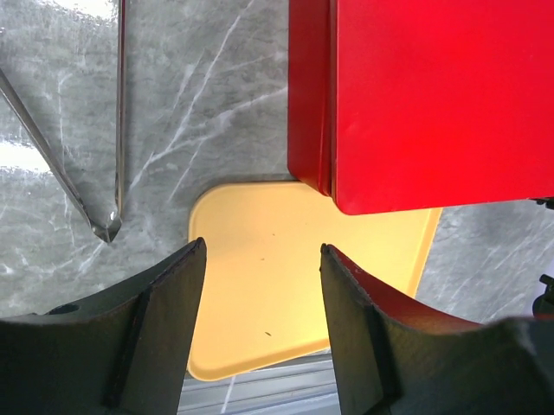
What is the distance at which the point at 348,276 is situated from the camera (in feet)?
0.337

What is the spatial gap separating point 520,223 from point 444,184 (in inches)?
15.87

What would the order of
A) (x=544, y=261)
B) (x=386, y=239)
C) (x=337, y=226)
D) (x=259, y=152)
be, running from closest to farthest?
(x=259, y=152) → (x=337, y=226) → (x=386, y=239) → (x=544, y=261)

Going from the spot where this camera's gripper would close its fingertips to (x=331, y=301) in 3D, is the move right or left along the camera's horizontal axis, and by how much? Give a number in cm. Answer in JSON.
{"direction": "right", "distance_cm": 2.6}

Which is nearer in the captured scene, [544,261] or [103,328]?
[103,328]

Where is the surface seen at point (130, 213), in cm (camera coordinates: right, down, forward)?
(-11.5, 0.3, 26.6)

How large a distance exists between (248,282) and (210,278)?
4.1 cm

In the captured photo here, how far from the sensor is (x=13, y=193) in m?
0.227

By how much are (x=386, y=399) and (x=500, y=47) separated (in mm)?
253

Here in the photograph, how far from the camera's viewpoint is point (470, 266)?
1.722ft

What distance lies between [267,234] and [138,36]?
19.4cm

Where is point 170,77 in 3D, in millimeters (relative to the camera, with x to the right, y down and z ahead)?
(-76, -95, 241)

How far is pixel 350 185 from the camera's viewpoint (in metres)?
0.232

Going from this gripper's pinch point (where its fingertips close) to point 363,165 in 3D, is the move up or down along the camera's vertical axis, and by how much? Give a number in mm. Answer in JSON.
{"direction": "up", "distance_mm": 48}

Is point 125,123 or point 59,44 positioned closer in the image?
point 59,44

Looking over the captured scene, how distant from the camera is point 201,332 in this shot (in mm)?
339

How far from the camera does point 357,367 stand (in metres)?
0.084

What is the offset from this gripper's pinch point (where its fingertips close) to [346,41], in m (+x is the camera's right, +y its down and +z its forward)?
(0.049, -0.119, 0.055)

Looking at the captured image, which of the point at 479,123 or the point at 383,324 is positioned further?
the point at 479,123

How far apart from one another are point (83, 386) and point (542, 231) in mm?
725

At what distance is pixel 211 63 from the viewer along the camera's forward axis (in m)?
0.249

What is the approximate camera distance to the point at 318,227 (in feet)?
1.159

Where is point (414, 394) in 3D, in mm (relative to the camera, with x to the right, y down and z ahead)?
(24, 32, 57)

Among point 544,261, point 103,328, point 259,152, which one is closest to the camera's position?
point 103,328

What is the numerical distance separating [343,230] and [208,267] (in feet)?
0.494

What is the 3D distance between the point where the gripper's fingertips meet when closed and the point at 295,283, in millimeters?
231

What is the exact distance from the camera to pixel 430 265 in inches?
18.72
